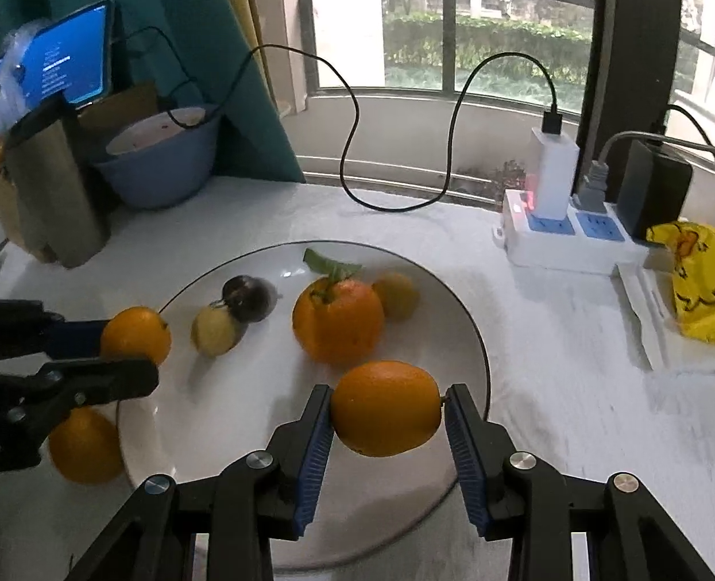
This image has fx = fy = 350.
The depth of the spot at pixel x=584, y=123 is 11 inches.
Relative to the camera, the spot at pixel x=588, y=219 sits at a depth of 9 inches.
In camera coordinates, the spot at pixel x=429, y=56 has a depth of 57 inches.
Relative to the camera, the spot at pixel x=276, y=465 sits at a depth of 3 inches.
From the spot at pixel x=240, y=406 to the spot at pixel x=584, y=123 it is 15 inches.
Looking through the camera, the spot at pixel x=627, y=265 is about 8 inches away.
